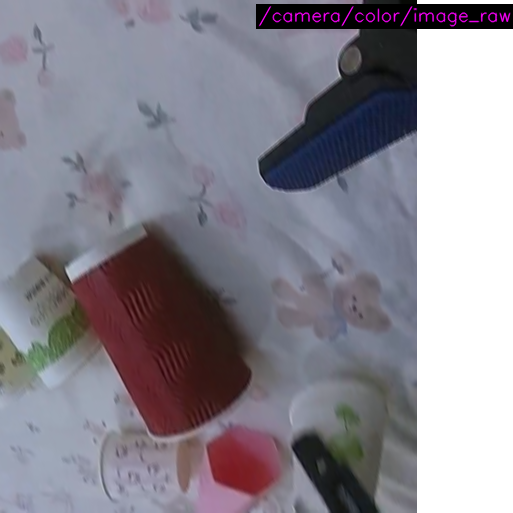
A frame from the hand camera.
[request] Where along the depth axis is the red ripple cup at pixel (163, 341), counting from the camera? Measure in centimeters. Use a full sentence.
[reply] In camera coordinates, the red ripple cup at pixel (163, 341) has a depth of 24.2 centimeters.
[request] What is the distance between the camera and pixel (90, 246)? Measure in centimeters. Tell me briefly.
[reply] The camera's distance to pixel (90, 246) comes out to 29.1 centimeters.
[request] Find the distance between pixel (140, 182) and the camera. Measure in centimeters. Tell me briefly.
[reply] The range from the camera to pixel (140, 182) is 26.3 centimeters.
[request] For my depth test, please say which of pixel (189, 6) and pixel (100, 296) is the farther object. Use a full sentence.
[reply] Of pixel (189, 6) and pixel (100, 296), the one with the larger depth is pixel (100, 296).
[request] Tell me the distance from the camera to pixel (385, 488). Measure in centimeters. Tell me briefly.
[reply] Along the camera's viewing axis, pixel (385, 488) is 31.2 centimeters out.
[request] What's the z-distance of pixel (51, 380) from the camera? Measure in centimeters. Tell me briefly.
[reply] The range from the camera to pixel (51, 380) is 27.4 centimeters.
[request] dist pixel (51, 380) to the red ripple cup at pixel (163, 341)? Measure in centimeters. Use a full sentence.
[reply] Measured in 3D, the distance from pixel (51, 380) to the red ripple cup at pixel (163, 341) is 9.9 centimeters.
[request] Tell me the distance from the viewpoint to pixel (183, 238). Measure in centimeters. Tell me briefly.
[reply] Measured from the camera, pixel (183, 238) is 27.6 centimeters away.
